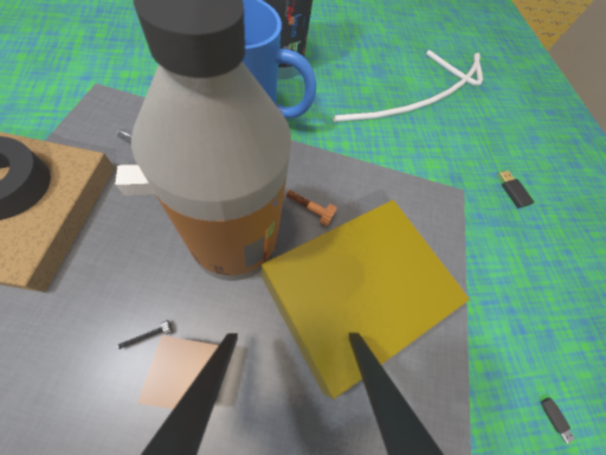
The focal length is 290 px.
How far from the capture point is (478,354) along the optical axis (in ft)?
0.741

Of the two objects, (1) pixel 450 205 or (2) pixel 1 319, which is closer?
(2) pixel 1 319

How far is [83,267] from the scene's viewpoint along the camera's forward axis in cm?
21.2

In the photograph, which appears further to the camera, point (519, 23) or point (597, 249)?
point (519, 23)

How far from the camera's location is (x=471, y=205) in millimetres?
290

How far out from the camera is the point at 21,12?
0.317 meters

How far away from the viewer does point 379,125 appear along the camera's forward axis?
32.1 centimetres

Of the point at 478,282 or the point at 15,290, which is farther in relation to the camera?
the point at 478,282

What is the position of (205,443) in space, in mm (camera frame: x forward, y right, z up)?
(177, -61, -134)

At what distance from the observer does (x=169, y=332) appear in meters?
0.195

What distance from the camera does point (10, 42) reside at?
0.296 meters

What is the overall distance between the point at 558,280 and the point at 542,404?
0.376 feet

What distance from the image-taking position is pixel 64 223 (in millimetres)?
205

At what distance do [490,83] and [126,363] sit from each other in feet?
1.664

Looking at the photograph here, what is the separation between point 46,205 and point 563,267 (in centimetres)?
44.4

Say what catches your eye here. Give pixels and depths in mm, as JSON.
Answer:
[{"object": "box", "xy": [360, 293], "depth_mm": 199}, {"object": "block", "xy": [174, 370], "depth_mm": 162}, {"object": "bolt", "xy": [148, 334], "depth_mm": 193}, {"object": "bottle", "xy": [211, 136], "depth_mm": 101}, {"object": "plug", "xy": [558, 420], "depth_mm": 208}, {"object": "USB stick", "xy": [515, 190], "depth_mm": 298}]

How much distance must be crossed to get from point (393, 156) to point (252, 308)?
210 mm

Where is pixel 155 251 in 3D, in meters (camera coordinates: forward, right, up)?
(0.224, -0.116, -0.019)
